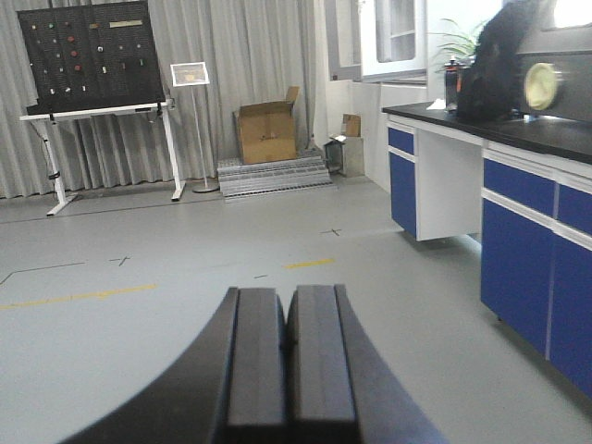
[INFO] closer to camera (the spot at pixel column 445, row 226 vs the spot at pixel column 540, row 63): the spot at pixel column 540, row 63
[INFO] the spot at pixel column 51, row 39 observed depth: 3.59 m
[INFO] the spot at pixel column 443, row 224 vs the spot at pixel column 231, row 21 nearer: the spot at pixel column 443, row 224
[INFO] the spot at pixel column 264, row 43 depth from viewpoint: 4.42 m
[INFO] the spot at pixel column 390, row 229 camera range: 2.83 m
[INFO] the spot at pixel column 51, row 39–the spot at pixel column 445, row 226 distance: 3.24 m
